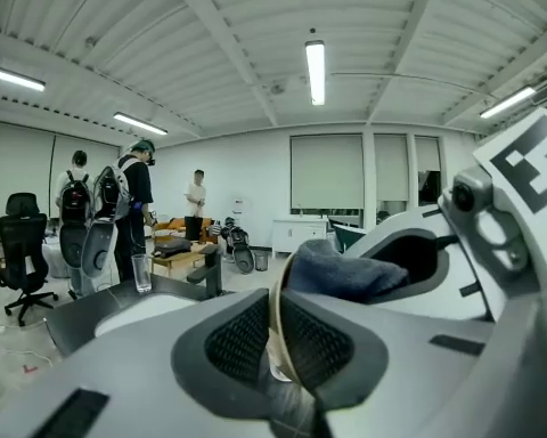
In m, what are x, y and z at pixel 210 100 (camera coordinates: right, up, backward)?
(-1.130, 2.105, -2.564)

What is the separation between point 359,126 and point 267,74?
231.4cm

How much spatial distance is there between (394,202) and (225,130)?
4.188 m

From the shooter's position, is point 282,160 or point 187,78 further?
point 282,160

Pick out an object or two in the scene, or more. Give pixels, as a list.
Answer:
- cloth [341,272]

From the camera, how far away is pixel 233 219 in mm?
3210

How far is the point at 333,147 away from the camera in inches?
136.04

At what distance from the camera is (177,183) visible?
4.208 meters

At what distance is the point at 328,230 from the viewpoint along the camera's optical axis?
3.562 metres

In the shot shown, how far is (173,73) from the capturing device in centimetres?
171.2

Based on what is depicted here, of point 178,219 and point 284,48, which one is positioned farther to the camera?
point 178,219

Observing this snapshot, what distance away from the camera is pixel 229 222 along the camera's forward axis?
3.159m

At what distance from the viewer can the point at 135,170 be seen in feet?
3.528

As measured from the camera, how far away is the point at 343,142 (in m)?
3.399

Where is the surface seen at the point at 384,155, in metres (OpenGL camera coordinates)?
(2.418, 1.333, -3.222)

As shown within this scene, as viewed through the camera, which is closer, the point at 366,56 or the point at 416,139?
the point at 366,56

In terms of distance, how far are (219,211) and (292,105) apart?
283.2 cm

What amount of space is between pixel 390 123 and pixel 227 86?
3.400 metres
